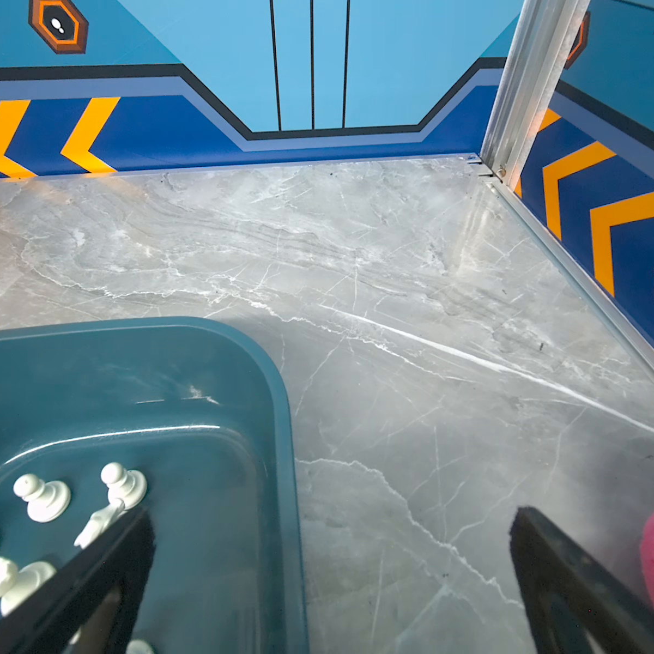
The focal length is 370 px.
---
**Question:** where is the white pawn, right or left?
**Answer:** left

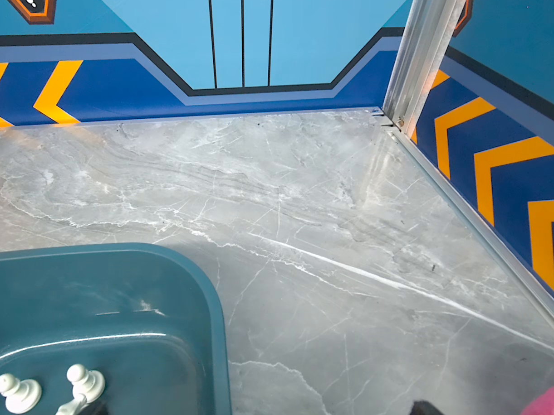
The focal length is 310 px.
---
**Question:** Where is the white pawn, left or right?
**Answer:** left

